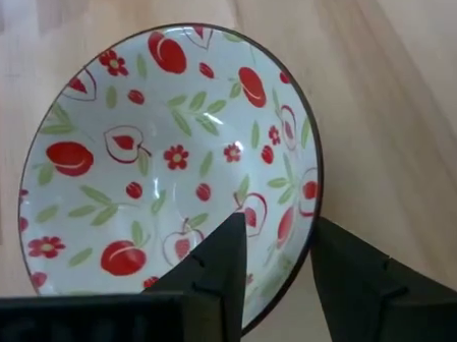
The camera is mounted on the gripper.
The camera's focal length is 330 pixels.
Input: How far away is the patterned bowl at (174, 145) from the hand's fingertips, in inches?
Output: About 3.3 inches
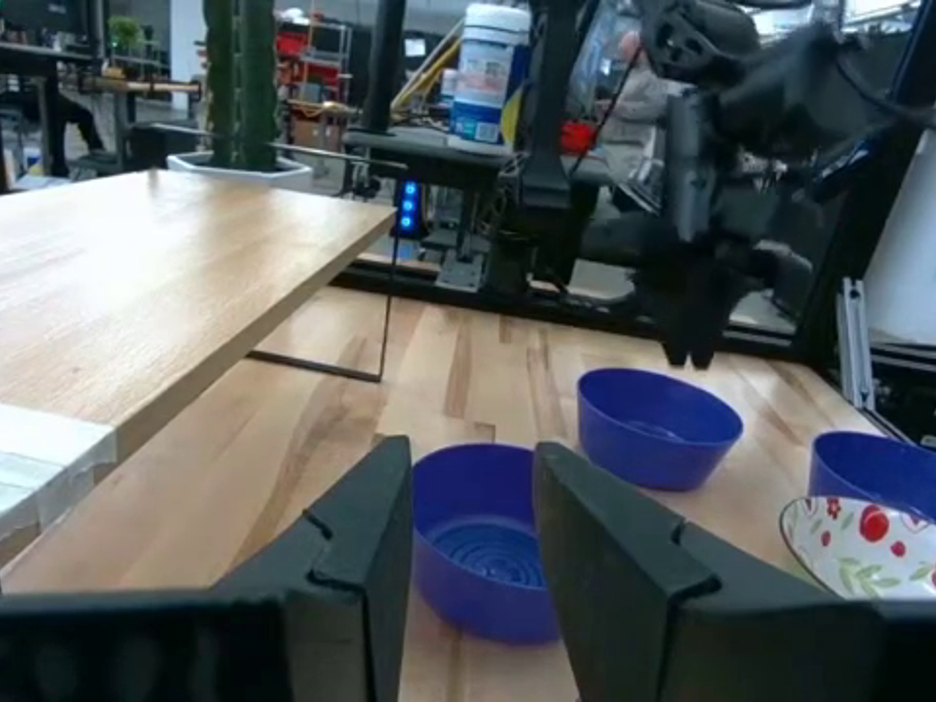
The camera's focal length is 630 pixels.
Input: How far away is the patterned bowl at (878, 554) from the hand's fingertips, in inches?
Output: About 12.8 inches
